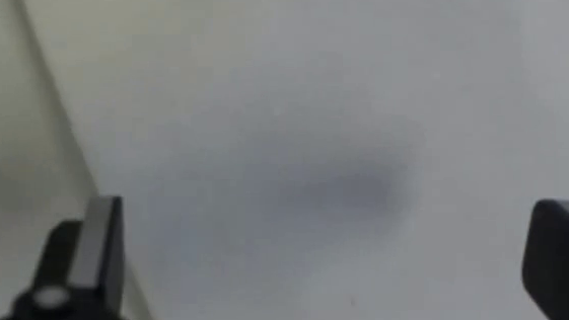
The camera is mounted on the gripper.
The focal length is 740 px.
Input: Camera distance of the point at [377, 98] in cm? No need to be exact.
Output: 19
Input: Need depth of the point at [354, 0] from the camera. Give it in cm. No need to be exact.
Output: 18
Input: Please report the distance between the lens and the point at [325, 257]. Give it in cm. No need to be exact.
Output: 19
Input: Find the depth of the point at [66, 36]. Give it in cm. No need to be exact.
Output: 17
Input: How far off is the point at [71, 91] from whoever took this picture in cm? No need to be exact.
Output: 17
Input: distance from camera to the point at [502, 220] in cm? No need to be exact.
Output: 20
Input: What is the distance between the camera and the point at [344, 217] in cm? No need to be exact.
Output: 19
